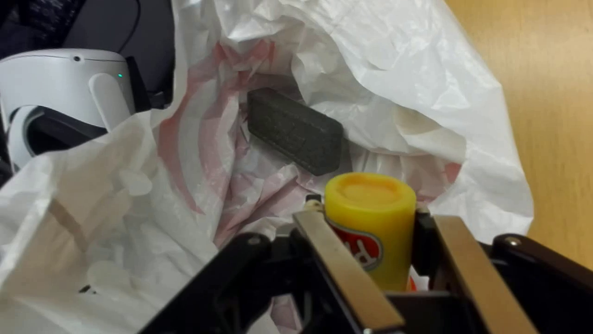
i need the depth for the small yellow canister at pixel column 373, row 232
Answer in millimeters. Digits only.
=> 131
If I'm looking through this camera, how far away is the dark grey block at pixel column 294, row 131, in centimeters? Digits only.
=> 33.1
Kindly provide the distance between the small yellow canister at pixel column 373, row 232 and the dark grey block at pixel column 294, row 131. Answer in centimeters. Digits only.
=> 21.1
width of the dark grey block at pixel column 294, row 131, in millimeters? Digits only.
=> 56
